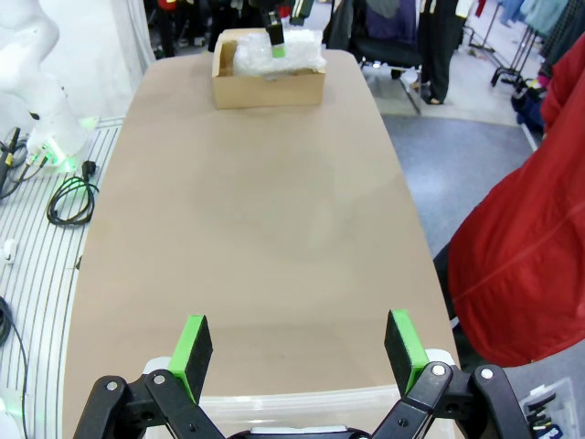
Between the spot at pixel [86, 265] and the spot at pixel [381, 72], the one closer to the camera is the spot at pixel [86, 265].
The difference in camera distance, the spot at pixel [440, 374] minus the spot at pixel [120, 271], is -0.398 metres.
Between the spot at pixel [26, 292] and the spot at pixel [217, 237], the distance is 0.516 metres.
